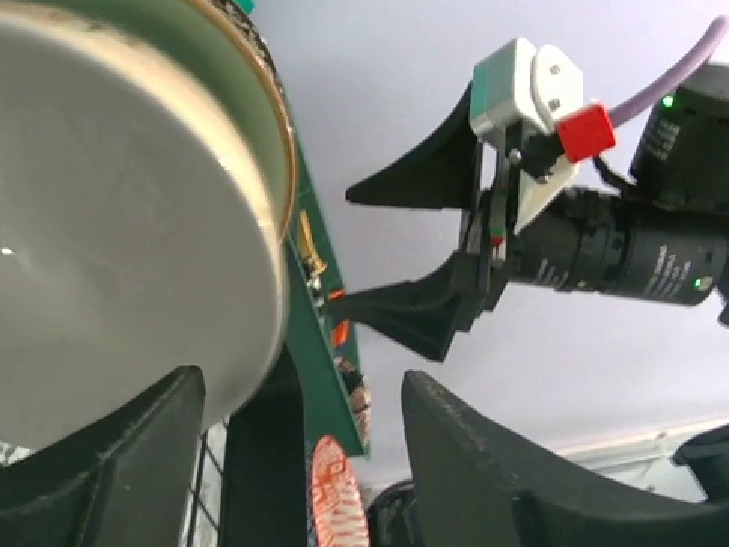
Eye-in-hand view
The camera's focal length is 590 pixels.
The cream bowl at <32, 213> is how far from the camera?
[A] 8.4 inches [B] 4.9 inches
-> [B]
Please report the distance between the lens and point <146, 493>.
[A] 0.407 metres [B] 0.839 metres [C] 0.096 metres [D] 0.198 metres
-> [C]
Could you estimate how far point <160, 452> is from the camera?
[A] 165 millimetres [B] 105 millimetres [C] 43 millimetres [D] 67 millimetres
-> [B]
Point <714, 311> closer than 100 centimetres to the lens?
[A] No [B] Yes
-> [B]
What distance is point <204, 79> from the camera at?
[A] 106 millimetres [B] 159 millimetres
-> [B]
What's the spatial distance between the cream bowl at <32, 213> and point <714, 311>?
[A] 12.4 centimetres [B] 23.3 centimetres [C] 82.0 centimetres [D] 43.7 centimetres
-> [C]
